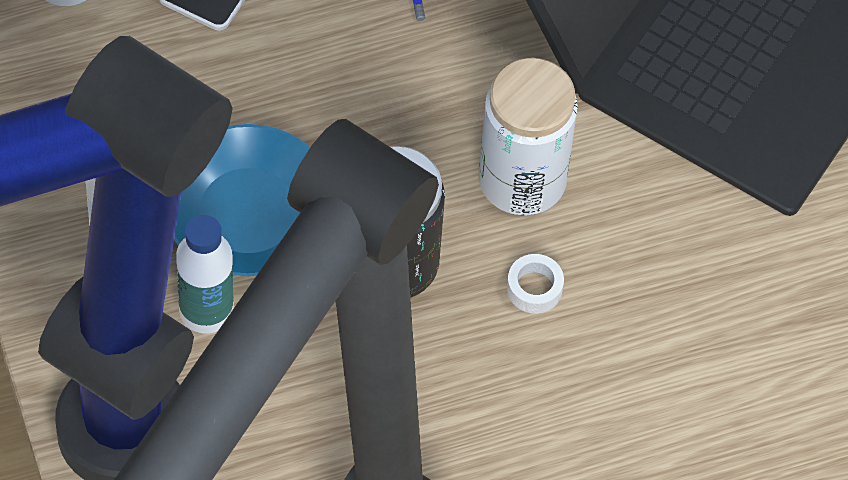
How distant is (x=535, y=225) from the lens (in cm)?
325.6

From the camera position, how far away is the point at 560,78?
3.152 meters

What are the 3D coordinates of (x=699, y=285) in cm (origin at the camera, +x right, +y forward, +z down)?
(24.0, 323.4, 4.0)

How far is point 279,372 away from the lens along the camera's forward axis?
7.873ft

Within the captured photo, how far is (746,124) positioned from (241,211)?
45.5 cm

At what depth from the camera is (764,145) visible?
3289 mm

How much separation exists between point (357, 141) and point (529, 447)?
0.768 meters

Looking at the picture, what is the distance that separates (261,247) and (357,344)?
23.64 inches

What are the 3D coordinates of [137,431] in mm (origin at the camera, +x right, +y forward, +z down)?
(-238, 3080, 159)

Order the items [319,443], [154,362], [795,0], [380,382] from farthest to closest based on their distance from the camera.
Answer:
[795,0] → [319,443] → [154,362] → [380,382]

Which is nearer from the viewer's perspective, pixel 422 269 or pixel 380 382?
pixel 380 382

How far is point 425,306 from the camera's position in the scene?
126.57 inches

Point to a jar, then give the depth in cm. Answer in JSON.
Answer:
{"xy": [527, 136], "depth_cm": 313.8}

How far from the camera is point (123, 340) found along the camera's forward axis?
2.942m

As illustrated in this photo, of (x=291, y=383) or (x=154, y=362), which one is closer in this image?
(x=154, y=362)

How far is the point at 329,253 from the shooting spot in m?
2.414

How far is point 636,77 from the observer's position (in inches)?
130.59

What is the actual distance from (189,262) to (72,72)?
0.296 m
